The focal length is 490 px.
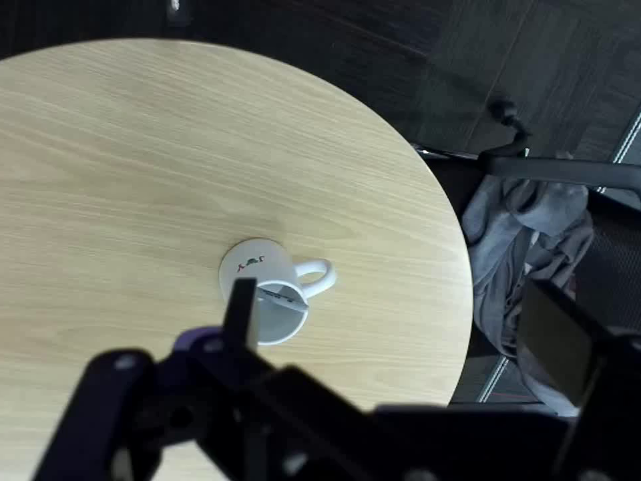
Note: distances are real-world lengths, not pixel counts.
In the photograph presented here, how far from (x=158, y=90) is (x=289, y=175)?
0.182 m

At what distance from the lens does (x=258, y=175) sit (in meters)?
0.601

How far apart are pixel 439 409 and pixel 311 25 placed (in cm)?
145.6

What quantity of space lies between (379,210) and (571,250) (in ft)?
1.983

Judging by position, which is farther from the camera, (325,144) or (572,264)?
(572,264)

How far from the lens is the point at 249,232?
24.68 inches

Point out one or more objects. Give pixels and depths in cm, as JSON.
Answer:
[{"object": "pen", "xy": [290, 300], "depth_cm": 57.1}, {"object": "grey garment", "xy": [532, 246], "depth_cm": 109.3}, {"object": "handle", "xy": [323, 281], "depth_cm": 62.3}]

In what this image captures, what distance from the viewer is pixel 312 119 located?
594 mm

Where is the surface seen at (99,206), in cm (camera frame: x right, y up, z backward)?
(-25.6, 4.0, -55.7)

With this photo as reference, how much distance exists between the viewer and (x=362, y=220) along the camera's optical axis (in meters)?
0.673

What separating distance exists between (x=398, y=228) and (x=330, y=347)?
0.206 meters

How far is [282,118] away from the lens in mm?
581

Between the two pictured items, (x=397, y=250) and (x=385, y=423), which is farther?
(x=397, y=250)

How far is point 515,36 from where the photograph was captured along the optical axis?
62.90 inches

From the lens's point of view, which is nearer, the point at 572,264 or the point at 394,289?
the point at 394,289

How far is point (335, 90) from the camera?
1.920 ft

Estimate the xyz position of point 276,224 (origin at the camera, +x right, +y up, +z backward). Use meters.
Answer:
(-0.058, 0.021, -0.634)

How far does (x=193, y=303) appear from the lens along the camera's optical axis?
2.106 ft
